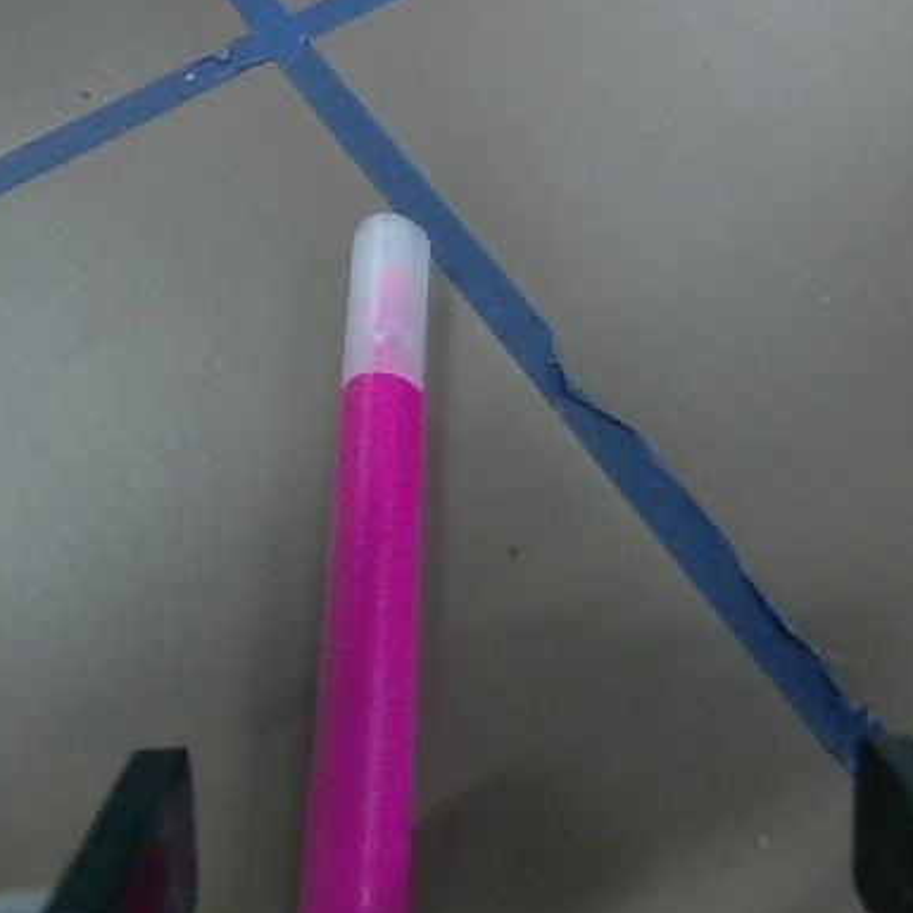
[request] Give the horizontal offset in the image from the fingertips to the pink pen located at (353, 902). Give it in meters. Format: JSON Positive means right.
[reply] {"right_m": -0.024}
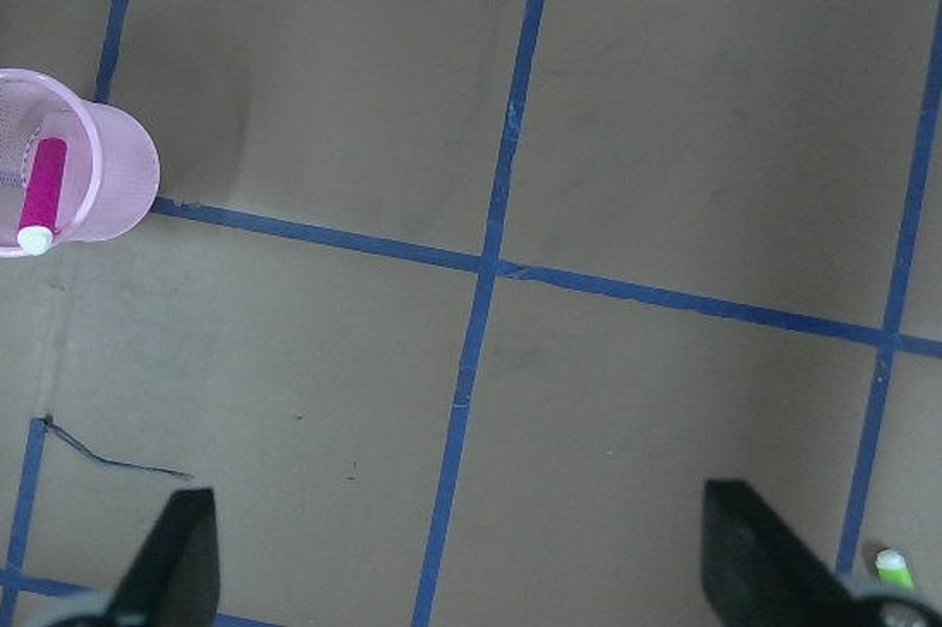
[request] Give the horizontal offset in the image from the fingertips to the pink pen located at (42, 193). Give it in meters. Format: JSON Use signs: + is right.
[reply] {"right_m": -0.183}
